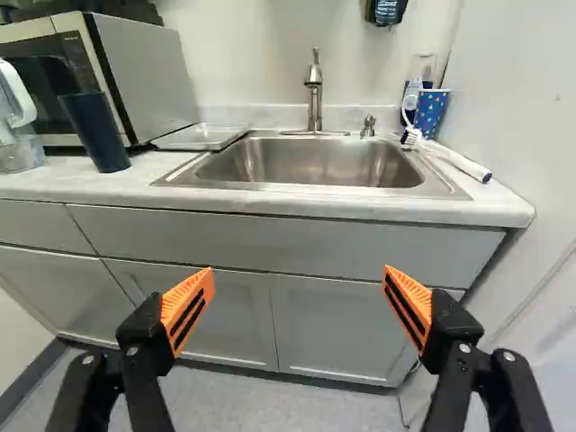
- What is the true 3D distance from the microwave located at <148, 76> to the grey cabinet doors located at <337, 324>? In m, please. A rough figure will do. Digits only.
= 0.89
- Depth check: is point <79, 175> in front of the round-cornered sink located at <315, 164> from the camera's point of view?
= yes
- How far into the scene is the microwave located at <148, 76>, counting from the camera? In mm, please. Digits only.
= 609
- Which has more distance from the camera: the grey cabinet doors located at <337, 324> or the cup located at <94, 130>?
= grey cabinet doors
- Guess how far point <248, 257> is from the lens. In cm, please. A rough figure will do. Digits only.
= 49
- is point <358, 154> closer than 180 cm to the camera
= yes
